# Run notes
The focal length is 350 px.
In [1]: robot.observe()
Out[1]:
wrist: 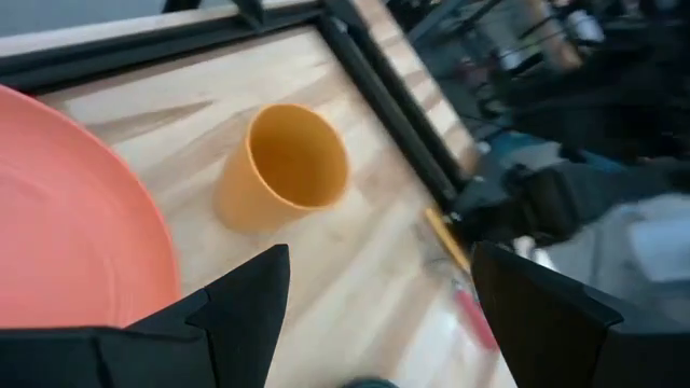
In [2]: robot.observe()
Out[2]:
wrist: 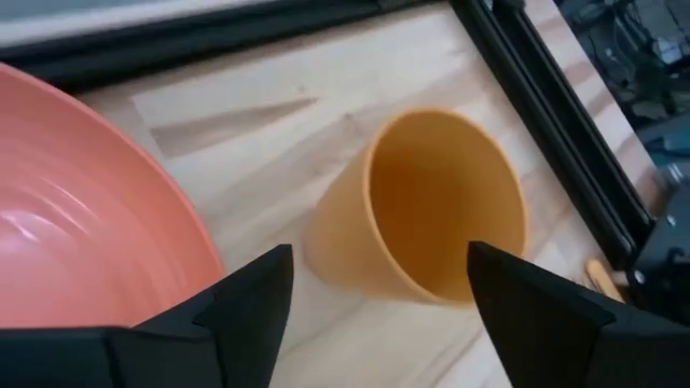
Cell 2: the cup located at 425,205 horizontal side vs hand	Right
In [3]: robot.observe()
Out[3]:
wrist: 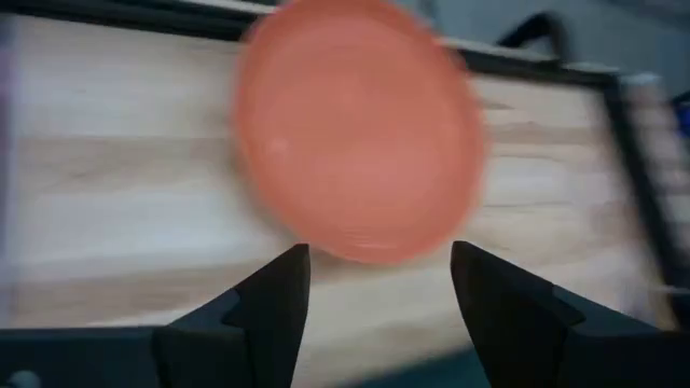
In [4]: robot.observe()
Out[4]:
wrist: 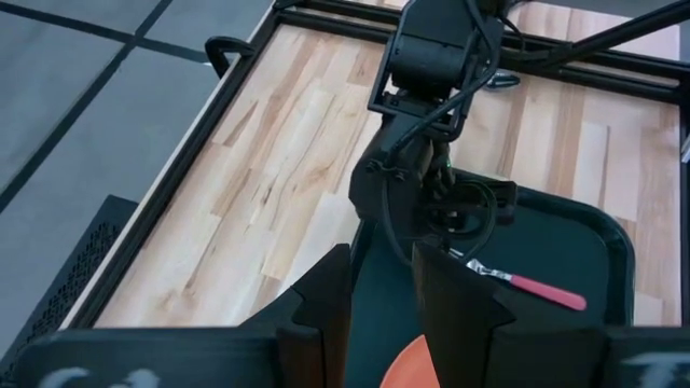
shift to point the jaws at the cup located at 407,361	59 mm to the right and 264 mm down
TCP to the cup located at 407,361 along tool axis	221 mm
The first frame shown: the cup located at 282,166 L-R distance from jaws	65 mm to the left
